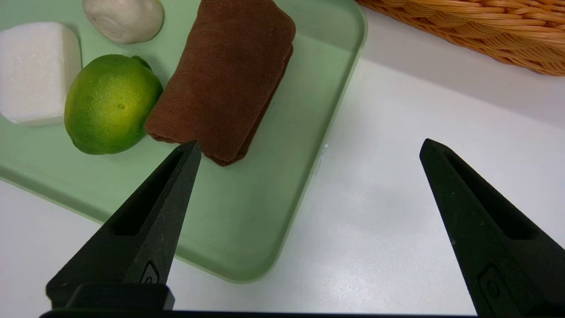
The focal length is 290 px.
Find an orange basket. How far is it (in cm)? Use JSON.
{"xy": [510, 29], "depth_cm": 17.4}
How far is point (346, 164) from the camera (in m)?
0.256
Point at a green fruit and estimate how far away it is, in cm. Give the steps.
Location: (116, 88)
Edge pixels: (89, 154), (129, 58)
Apparent size = sqrt((129 - 89)^2 + (154 - 58)^2) = 104 px
Actual size ≈ 8.1 cm
Depth = focal length * actual size / apparent size = 290 * 8.1 / 104 = 22.6 cm
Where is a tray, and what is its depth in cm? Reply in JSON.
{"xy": [246, 193], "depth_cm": 25.6}
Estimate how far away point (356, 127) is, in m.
0.258
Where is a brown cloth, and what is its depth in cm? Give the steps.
Location: (209, 111)
Edge pixels: (181, 55), (272, 96)
Apparent size = sqrt((272 - 181)^2 + (96 - 55)^2) = 100 px
Actual size ≈ 7.7 cm
Depth = focal length * actual size / apparent size = 290 * 7.7 / 100 = 22.3 cm
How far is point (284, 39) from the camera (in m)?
0.225
